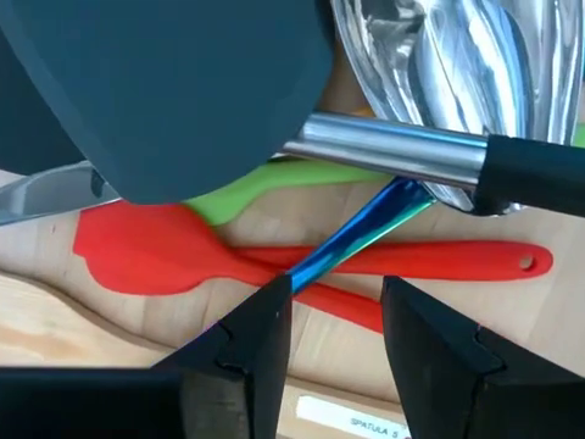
Query: is the spot at <33, 257> more distant from the lens than the spot at <372, 24>
Result: yes
Query: Give me the range from the camera to the spot at <10, 272>. (in cm) A rough figure will do.
Result: approximately 21 centimetres
Query: Let me check the distance from the spot at <424, 265> to the spot at <33, 257>. (in cm) A rough figure will do.
Result: approximately 19 centimetres
Query: Could you estimate how far the spot at <506, 154> is from the camera (cm)? A rough figure will do.
Result: approximately 11 centimetres
Query: Tell me how far into the scene the spot at <310, 39> sits, measured from the camera. (in cm) A rough figure will do.
Result: approximately 14 centimetres
